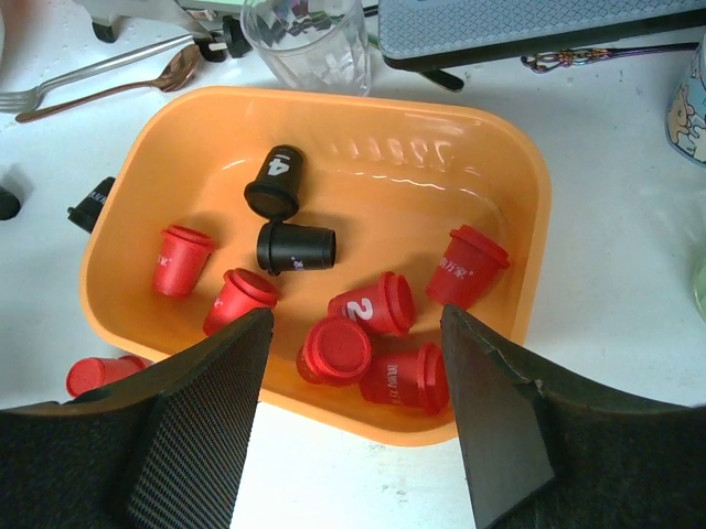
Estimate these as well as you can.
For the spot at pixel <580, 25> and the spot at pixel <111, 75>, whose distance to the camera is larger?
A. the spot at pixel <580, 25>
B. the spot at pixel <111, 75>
B

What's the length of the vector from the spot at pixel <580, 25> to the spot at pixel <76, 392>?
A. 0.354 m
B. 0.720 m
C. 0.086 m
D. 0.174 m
A

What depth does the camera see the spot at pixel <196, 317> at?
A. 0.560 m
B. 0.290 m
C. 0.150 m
B

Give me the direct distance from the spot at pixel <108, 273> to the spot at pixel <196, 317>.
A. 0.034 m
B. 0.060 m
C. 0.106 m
B

